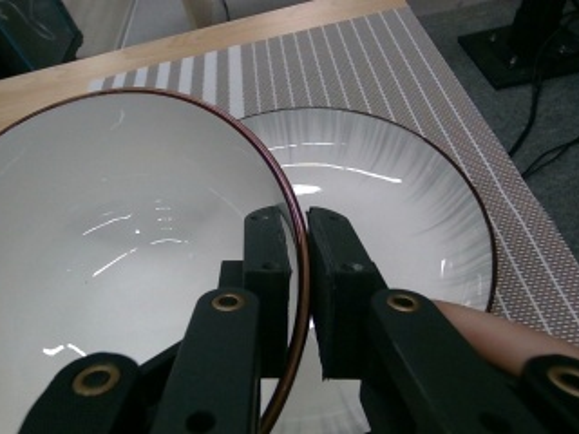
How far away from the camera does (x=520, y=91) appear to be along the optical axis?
1198 millimetres

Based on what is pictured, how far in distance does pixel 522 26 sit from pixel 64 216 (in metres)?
1.416

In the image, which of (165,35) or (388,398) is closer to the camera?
(388,398)

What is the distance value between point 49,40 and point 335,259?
6.282 ft

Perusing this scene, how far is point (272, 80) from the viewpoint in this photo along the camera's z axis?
31.8 cm

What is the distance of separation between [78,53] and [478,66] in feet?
5.585

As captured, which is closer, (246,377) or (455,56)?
(246,377)

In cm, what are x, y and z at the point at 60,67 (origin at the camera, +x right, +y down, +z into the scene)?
(-24.2, -15.8, 39.7)

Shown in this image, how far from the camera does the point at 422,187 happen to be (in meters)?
0.209

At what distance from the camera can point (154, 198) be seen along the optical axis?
16.8 cm

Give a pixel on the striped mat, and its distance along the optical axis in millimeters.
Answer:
[456, 100], 270 millimeters

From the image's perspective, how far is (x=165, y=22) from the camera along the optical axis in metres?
1.856

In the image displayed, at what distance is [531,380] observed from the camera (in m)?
0.058

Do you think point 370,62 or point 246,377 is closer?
point 246,377

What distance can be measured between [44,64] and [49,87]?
136.6cm

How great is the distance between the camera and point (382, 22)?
1.118 feet

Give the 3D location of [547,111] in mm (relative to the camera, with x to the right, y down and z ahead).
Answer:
(713, -294, 1137)

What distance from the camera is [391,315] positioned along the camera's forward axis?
6.8 centimetres
